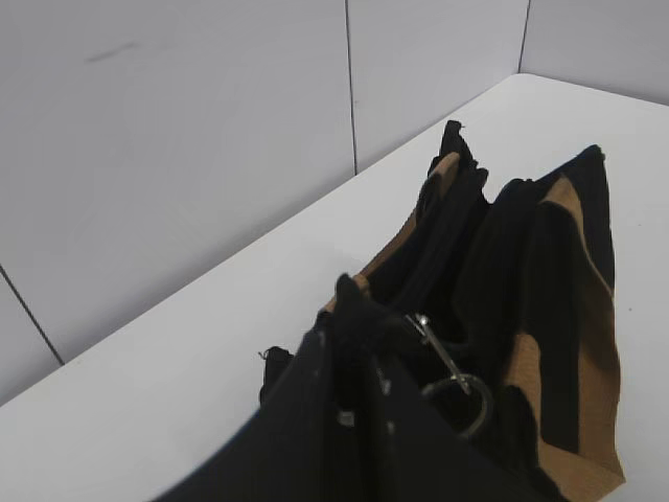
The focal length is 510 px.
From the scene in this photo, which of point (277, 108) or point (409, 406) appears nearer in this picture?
point (409, 406)

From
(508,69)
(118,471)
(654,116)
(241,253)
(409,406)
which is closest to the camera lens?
(409,406)

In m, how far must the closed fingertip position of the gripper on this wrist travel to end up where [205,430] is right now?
0.252

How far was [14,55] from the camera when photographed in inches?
12.19

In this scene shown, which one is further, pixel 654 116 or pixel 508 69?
pixel 508 69

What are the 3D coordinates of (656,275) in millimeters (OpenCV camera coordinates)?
(275, 36, 443)

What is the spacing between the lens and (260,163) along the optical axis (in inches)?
19.48

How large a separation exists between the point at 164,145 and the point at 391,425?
37.4 cm

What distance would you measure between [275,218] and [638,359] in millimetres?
343

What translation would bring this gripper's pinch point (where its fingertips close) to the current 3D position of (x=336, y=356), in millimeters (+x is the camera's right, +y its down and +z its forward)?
(-2, -7, -17)

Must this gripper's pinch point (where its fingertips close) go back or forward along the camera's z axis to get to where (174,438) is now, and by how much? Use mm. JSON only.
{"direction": "forward", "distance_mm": 212}

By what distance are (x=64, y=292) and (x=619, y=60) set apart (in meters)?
0.722

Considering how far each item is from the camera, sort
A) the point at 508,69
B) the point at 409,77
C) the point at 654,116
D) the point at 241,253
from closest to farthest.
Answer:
the point at 241,253 → the point at 409,77 → the point at 654,116 → the point at 508,69

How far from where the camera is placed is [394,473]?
0.067 metres

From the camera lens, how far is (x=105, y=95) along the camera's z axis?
0.360 m

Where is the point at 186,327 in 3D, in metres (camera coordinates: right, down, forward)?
(-0.115, 0.073, 0.402)

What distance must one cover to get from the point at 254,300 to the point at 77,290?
5.40 inches

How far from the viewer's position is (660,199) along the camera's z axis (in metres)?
0.530

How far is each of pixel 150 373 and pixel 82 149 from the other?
0.166 meters

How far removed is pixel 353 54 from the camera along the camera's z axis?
52.5cm

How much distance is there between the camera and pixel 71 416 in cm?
34.5

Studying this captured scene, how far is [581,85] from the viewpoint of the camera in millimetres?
750

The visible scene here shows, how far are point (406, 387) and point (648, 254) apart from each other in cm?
45.9

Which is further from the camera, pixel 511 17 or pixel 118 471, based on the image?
pixel 511 17

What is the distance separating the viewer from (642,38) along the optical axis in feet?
2.199

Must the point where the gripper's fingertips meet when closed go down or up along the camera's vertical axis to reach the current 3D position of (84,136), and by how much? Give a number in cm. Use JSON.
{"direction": "up", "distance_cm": 9.9}

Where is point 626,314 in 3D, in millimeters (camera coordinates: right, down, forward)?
(231, 64, 410)
